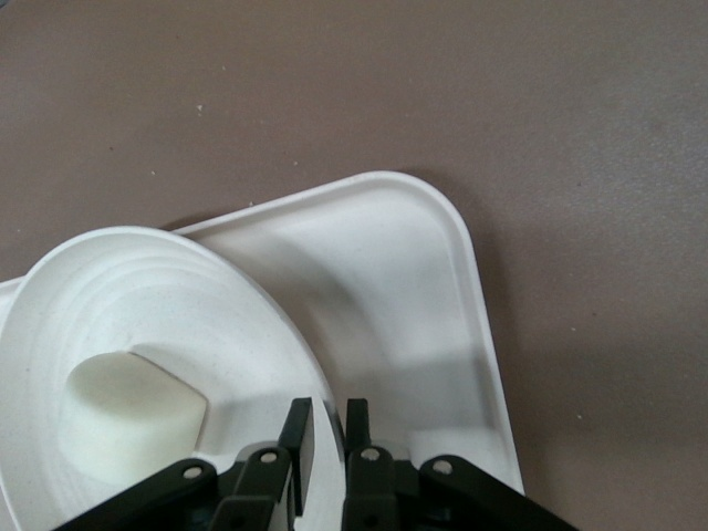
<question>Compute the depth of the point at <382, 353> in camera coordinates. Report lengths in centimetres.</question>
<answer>17.1 cm</answer>
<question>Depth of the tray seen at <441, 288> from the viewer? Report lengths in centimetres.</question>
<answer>16.1 cm</answer>
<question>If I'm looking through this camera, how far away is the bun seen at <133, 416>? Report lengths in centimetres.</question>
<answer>17.5 cm</answer>
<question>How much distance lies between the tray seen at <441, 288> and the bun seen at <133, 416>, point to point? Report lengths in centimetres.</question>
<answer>13.6 cm</answer>
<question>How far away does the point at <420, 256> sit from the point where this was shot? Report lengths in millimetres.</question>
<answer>163 mm</answer>
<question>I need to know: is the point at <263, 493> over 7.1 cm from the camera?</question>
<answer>yes</answer>
